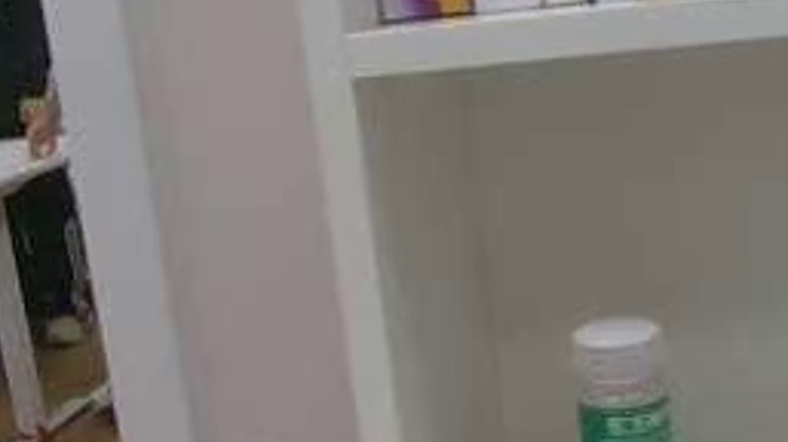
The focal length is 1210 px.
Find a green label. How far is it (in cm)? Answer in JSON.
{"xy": [620, 434], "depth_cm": 52.6}
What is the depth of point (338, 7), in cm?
48.7
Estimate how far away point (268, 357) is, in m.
0.80
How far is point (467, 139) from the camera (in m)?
0.73
